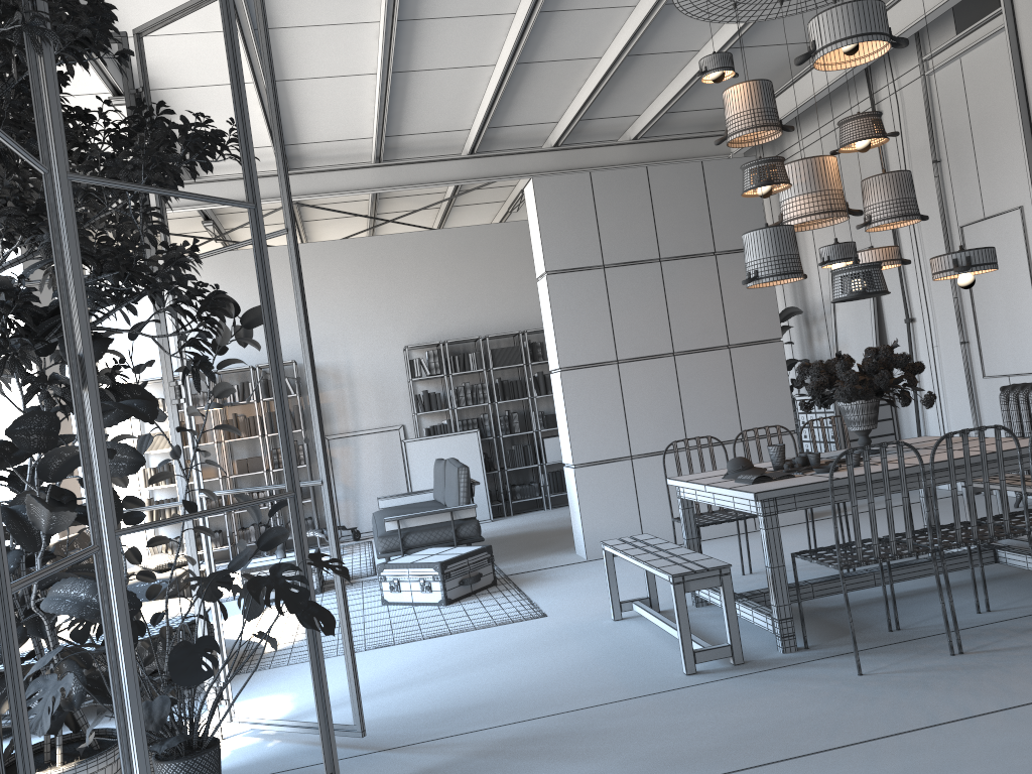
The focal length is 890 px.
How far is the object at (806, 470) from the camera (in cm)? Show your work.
Edge pixels: (784, 470), (830, 470)
Physical span: about 25.6 cm
Apparent span = 830 - 784 = 46 px
Distance = focal length * physical span / apparent span = 890 * 25.6 / 46 = 495.3 cm
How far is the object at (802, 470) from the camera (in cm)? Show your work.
Edge pixels: (784, 471), (826, 470)
Physical span: about 22.5 cm
Apparent span = sqrt((826 - 784)^2 + (471 - 470)^2) = 42 px
Distance = focal length * physical span / apparent span = 890 * 22.5 / 42 = 476.8 cm
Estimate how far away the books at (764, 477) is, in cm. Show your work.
Edge pixels: (734, 482), (793, 474)
Physical span: about 31.8 cm
Apparent span = sqrt((793 - 734)^2 + (482 - 474)^2) = 60 px
Distance = focal length * physical span / apparent span = 890 * 31.8 / 60 = 471.7 cm
